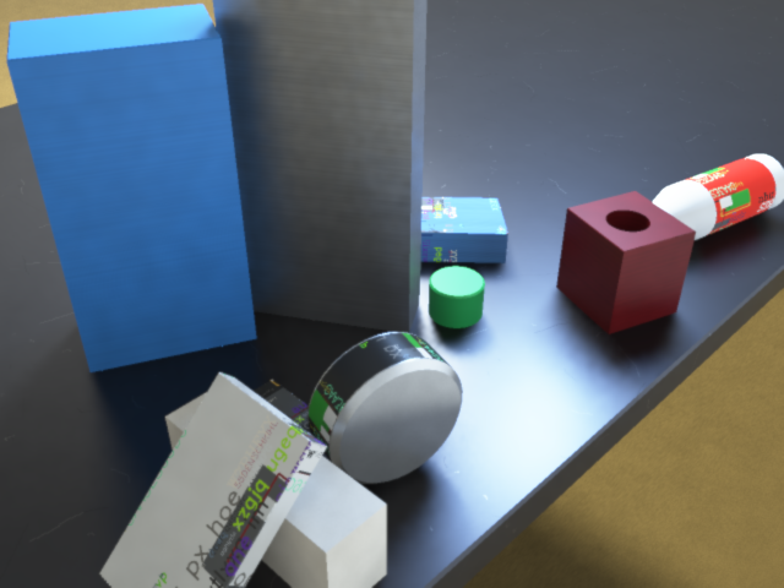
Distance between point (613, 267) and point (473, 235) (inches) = 5 inches
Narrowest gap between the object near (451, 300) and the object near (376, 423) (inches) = 4 inches
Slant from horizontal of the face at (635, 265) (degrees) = 90°
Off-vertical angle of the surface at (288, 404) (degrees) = 90°
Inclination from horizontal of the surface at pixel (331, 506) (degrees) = 0°
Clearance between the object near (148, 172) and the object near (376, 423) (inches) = 5 inches
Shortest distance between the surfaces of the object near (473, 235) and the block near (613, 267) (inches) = 2 inches
